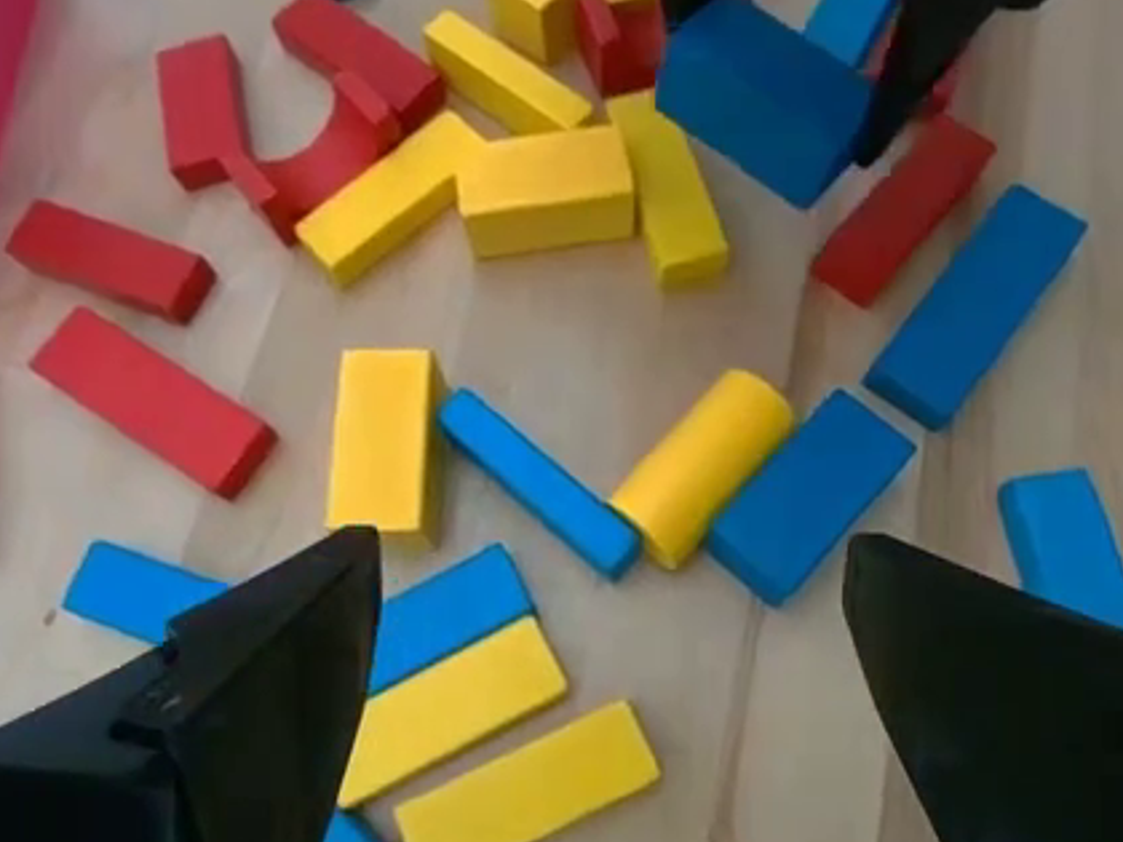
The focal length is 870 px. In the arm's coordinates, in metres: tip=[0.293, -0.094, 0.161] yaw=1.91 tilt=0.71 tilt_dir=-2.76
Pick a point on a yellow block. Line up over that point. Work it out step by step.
Yellow block: pixel (584, 768)
Spot straight below the gripper: (586, 685)
Gap right in the picture ≈ -0.001 m
Gap up in the picture ≈ -0.024 m
Picture right, in the arm's axes = (cos(yaw), sin(yaw)) = (cos(1.91), sin(1.91)) = (-0.333, 0.943)
Picture up, in the arm's axes = (-sin(yaw), cos(yaw)) = (-0.943, -0.333)
Move = gap right × picture right + gap up × picture up = -0.001 × (-0.333, 0.943) + (-0.024) × (-0.943, -0.333) = (0.023, 0.007) m
Goal = tip + move = (0.293, -0.094) + (0.023, 0.007) = (0.316, -0.087) m
Distance to move = √(0.023² + 0.007²) = 0.024 m
Already lined up (within 0.02 m)? 0.024 ≥ 0.02, so no
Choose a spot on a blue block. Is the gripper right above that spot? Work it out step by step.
Blue block: pixel (945, 346)
Spot straight below the gripper: (586, 685)
Gap right in the picture ≈ 0.119 m
Gap up in the picture ≈ 0.106 m
Picture right, in the arm's axes = (cos(yaw), sin(yaw)) = (cos(1.91), sin(1.91)) = (-0.333, 0.943)
Picture up, in the arm's axes = (-sin(yaw), cos(yaw)) = (-0.943, -0.333)
Move = gap right × picture right + gap up × picture up = 0.119 × (-0.333, 0.943) + 0.106 × (-0.943, -0.333) = (-0.140, 0.077) m
Goal = tip + move = (0.293, -0.094) + (-0.140, 0.077) = (0.153, -0.017) m
Distance to move = √((-0.140)² + 0.077²) = 0.160 m
Lined up (within 0.02 m)? 0.160 ≥ 0.02, so no
